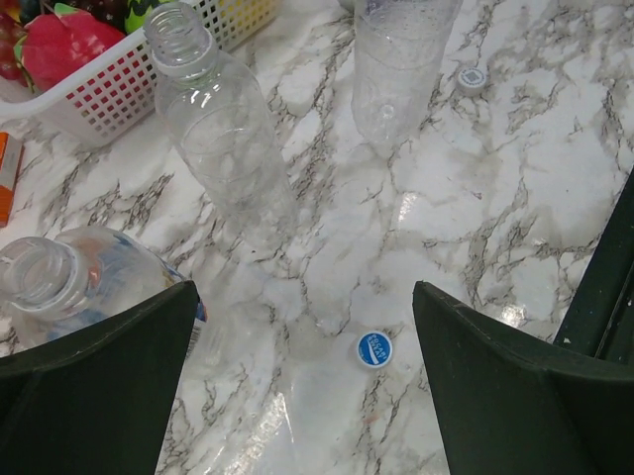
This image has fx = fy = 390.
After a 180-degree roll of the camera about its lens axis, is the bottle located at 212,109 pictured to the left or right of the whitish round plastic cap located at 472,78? right
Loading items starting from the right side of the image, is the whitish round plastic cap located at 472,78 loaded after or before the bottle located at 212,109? before
